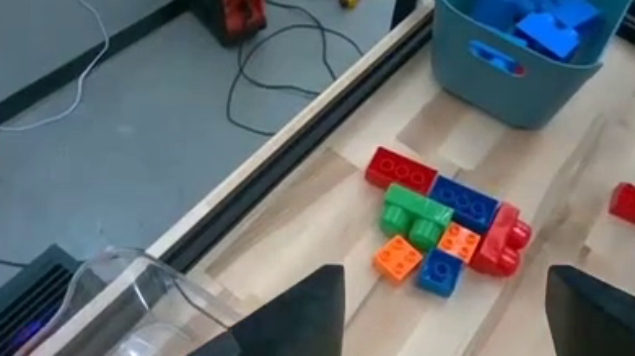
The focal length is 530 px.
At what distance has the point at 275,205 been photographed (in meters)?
0.505

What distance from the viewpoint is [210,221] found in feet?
1.579

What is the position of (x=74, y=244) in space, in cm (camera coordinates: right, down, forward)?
(-59.3, 16.7, 140.3)

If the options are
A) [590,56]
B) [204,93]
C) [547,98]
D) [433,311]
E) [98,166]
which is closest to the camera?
[433,311]

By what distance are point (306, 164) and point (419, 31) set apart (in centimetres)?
22.5

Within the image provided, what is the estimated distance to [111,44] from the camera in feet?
5.845

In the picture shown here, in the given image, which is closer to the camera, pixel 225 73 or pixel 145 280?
pixel 145 280

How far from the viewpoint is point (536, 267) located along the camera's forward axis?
0.470 m

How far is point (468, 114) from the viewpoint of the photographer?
570 millimetres

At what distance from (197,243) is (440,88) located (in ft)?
1.024

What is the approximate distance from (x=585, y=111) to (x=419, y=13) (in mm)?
230

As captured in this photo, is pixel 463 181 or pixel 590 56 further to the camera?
pixel 590 56

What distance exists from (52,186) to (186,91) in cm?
45.0

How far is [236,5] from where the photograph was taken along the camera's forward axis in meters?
1.662

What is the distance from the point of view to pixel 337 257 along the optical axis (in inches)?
18.76

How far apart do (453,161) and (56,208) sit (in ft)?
4.015

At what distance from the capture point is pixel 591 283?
88 millimetres

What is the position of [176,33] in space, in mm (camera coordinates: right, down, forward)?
(-448, -471, 1821)

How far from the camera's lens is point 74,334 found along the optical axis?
0.421 m

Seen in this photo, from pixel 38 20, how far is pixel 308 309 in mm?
2017

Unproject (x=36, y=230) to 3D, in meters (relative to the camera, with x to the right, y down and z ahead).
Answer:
(-0.688, 0.132, 1.424)

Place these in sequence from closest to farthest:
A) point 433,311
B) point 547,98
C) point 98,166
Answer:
point 433,311, point 547,98, point 98,166

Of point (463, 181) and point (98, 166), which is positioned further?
point (98, 166)
